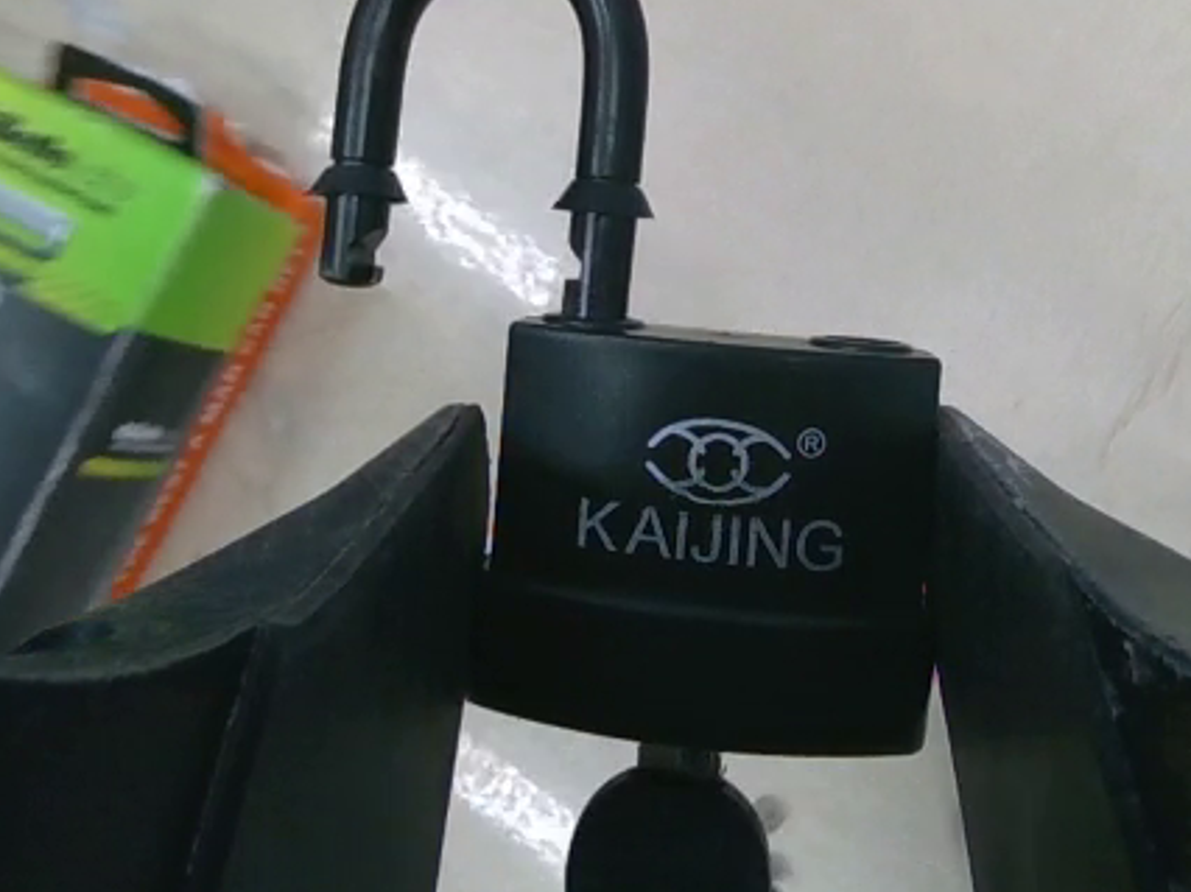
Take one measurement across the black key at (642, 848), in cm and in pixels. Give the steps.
Actual size ≈ 2.2 cm
Edges: (571, 848), (767, 848)
Size in pixels = 767 - 571 = 196 px
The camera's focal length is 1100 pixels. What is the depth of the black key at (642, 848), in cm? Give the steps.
Distance = focal length * actual size / size in pixels = 1100 * 2.2 / 196 = 12.3 cm
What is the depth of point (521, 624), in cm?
12.8
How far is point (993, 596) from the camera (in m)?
0.103
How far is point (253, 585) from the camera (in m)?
0.085
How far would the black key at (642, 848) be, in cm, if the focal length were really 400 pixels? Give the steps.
Distance = focal length * actual size / size in pixels = 400 * 2.2 / 196 = 4.5 cm
